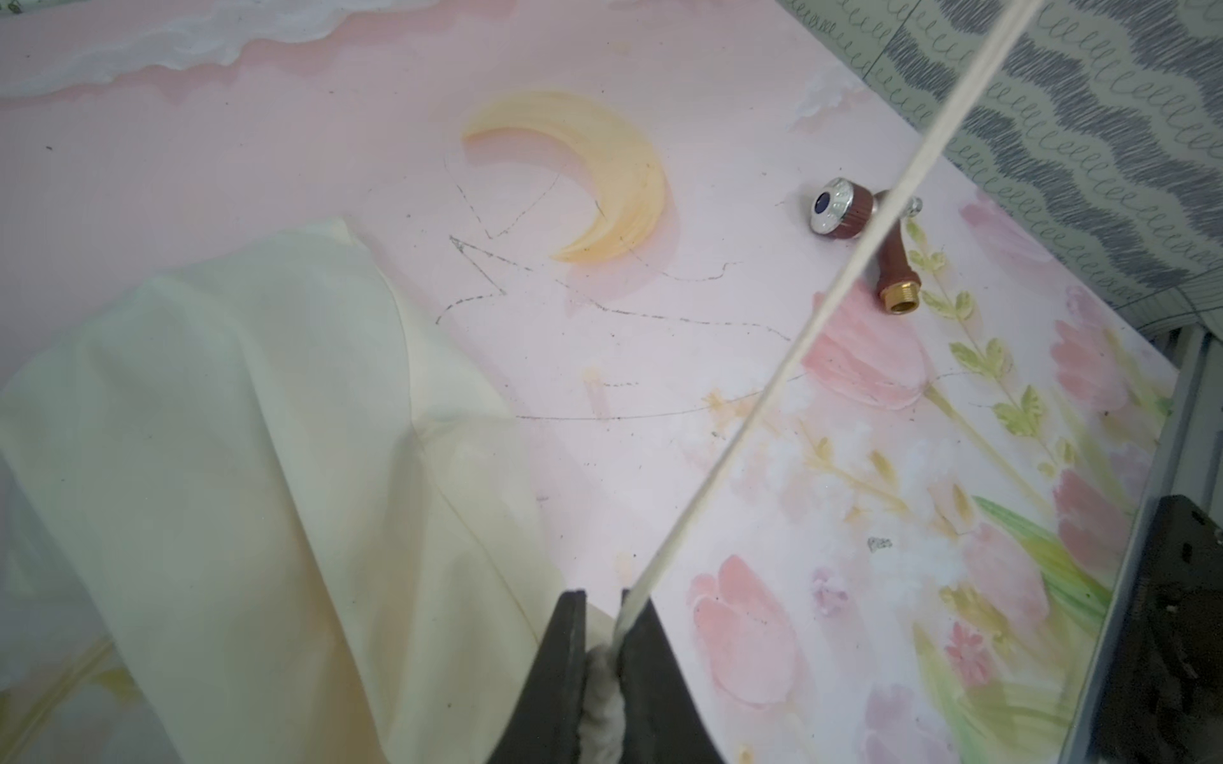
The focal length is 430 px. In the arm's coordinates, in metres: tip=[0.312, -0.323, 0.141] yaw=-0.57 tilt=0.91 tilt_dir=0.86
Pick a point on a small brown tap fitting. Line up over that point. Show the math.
Small brown tap fitting: pixel (843, 208)
Going straight down, the gripper lands at: (558, 596)
Error right in the picture ≈ 0.199 m
Error up in the picture ≈ 0.240 m
Picture right, in the arm's axes = (cos(yaw), sin(yaw)) = (cos(-0.57), sin(-0.57)) = (0.842, -0.540)
Picture up, in the arm's axes = (-sin(yaw), cos(yaw)) = (0.540, 0.842)
Move = error right * picture right + error up * picture up = 0.199 * (0.842, -0.540) + 0.240 * (0.540, 0.842) = (0.297, 0.095) m
Target = tip + move = (0.312, -0.323) + (0.297, 0.095) = (0.609, -0.228) m
Distance to move = sqrt(0.297^2 + 0.095^2) = 0.312 m
Lined up already (within 0.02 m)? 0.312 >= 0.02, so no
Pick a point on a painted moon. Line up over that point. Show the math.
Painted moon: pixel (618, 155)
Going straight down, the gripper lands at: (558, 596)
Error right in the picture ≈ 0.035 m
Error up in the picture ≈ 0.286 m
Picture right, in the arm's axes = (cos(yaw), sin(yaw)) = (cos(-0.57), sin(-0.57)) = (0.842, -0.540)
Picture up, in the arm's axes = (-sin(yaw), cos(yaw)) = (0.540, 0.842)
Move = error right * picture right + error up * picture up = 0.035 * (0.842, -0.540) + 0.286 * (0.540, 0.842) = (0.184, 0.222) m
Target = tip + move = (0.312, -0.323) + (0.184, 0.222) = (0.496, -0.101) m
Distance to move = sqrt(0.184^2 + 0.222^2) = 0.288 m
Lined up already (within 0.02 m)? 0.288 >= 0.02, so no
